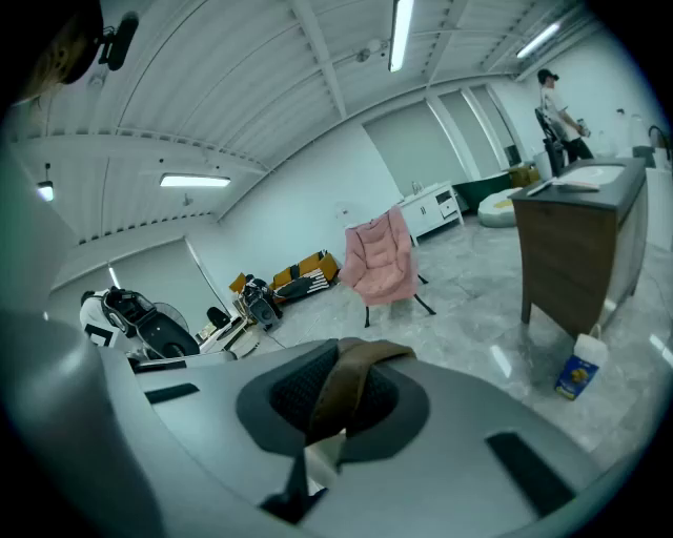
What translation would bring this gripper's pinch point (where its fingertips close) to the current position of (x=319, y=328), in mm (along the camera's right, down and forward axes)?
(-211, 698, 1727)

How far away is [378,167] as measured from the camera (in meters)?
2.64

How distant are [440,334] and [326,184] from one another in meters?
3.00

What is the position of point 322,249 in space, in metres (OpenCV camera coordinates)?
(-0.321, -0.360, 3.378)

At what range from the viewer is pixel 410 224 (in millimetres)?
2459

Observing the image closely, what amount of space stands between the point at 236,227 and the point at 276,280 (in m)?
1.71

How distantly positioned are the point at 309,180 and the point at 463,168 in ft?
10.28

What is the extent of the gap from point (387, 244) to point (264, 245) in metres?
3.07

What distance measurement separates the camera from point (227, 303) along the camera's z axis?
3.17m

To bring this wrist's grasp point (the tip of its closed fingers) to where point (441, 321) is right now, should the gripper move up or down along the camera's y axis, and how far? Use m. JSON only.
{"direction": "down", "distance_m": 0.355}

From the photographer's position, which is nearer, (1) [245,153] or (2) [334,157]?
(1) [245,153]

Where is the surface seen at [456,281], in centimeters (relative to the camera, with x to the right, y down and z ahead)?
(112.2, 13.9, 128.1)

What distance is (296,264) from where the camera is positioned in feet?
11.83

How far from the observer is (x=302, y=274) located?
3.27 m

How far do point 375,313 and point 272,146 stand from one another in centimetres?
328.9

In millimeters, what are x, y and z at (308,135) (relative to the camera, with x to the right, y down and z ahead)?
(-548, -2520, 2507)

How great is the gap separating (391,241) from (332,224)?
6.219 ft

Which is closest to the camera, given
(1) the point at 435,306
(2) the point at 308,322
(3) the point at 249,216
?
(1) the point at 435,306

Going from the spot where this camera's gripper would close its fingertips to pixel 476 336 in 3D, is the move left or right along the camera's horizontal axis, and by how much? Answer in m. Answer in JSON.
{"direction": "right", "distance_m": 0.866}

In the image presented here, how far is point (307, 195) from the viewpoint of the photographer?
3.04m

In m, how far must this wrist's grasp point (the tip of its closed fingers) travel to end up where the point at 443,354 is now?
1.07

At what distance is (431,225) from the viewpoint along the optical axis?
94.46 inches

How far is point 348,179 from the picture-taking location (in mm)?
2799

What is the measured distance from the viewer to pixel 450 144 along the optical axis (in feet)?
7.49

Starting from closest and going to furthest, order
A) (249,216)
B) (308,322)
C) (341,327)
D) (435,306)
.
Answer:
1. (435,306)
2. (341,327)
3. (308,322)
4. (249,216)

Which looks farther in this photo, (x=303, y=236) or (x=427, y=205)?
(x=303, y=236)

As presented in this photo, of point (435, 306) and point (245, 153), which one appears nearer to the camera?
point (435, 306)
